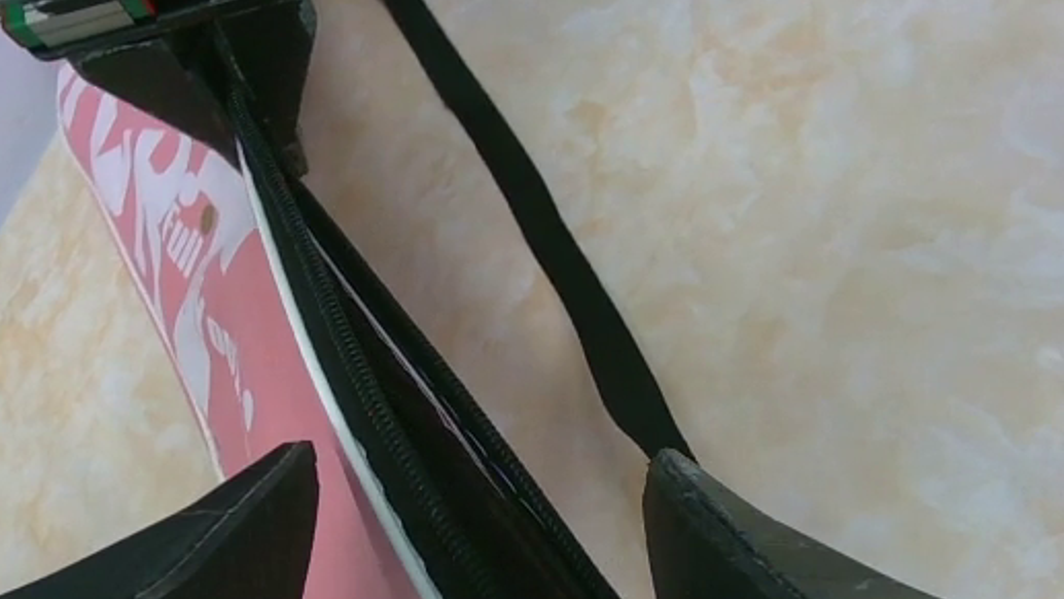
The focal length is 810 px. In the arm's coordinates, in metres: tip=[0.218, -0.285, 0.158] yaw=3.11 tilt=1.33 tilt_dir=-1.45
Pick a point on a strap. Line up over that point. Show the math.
Strap: pixel (626, 381)
Where the gripper would land: (474, 470)
Offset right in the picture ≈ -0.018 m (as if seen from straight overhead; perspective puts the point's pixel right of the landing spot)
Offset up in the picture ≈ 0.070 m
Picture right, in the arm's axes = (cos(yaw), sin(yaw)) = (cos(3.11), sin(3.11)) = (-1.000, 0.032)
Picture up, in the arm's axes = (-sin(yaw), cos(yaw)) = (-0.032, -1.000)
Move = offset right × picture right + offset up × picture up = -0.018 × (-1.000, 0.032) + 0.070 × (-0.032, -1.000) = (0.016, -0.071) m
Goal = tip + move = (0.218, -0.285) + (0.016, -0.071) = (0.234, -0.356) m
Length of the move = √(0.016² + (-0.071)²) = 0.073 m
Already lined up (within 0.02 m)? 0.073 ≥ 0.02, so no
